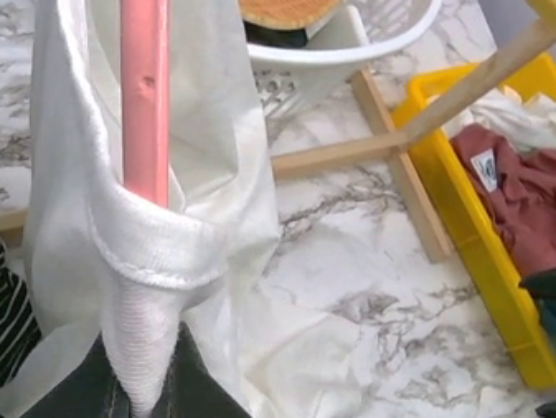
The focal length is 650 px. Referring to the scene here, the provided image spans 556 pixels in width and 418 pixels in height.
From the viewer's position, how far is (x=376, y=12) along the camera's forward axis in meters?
0.83

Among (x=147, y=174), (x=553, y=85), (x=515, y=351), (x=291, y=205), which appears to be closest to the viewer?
(x=147, y=174)

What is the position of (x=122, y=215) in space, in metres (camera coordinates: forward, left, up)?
(0.091, 0.022, -0.001)

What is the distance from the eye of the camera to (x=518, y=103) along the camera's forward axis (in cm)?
82.1

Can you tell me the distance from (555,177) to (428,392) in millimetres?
283

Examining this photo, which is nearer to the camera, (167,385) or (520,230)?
(167,385)

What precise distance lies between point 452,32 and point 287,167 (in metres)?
0.40

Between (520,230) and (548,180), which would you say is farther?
(548,180)

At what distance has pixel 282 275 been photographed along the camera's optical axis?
0.64 m

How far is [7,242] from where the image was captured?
505 millimetres

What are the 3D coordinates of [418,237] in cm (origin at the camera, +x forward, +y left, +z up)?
(74.1, -15.2, -3.2)

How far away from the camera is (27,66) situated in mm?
600

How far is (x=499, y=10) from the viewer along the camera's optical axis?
3.256 feet

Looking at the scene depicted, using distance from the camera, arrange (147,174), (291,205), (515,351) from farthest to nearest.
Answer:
(515,351) > (291,205) > (147,174)

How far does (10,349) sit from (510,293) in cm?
49.9

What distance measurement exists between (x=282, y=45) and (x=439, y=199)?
0.25 meters

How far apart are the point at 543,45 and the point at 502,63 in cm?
4.0

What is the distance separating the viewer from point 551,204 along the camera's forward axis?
2.462 ft

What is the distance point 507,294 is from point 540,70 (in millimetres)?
319

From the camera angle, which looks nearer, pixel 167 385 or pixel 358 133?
pixel 167 385

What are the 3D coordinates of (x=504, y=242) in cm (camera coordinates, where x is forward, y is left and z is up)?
(70.9, -23.2, -3.6)

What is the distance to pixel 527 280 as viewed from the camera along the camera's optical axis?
0.46 meters

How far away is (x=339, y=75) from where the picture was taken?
24.62 inches
